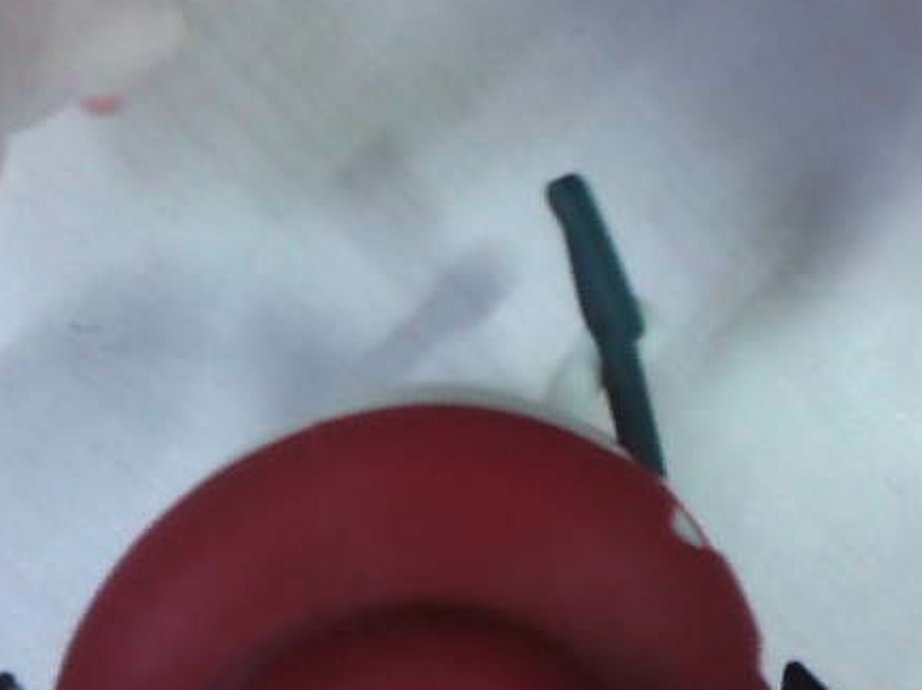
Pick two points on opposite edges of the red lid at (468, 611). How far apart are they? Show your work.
Actual span ≈ 5.8 cm
Edge pixels: (90, 611), (746, 611)
Span in pixels = 746 - 90 = 656 px
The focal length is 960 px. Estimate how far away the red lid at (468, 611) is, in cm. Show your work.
Depth = focal length * actual span / span in pixels = 960 * 5.8 / 656 = 8.5 cm
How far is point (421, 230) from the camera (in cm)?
14.5
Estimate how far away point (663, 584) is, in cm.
8.4
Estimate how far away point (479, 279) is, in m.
0.146
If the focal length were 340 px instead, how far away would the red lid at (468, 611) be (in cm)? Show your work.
Depth = focal length * actual span / span in pixels = 340 * 5.8 / 656 = 3.0 cm
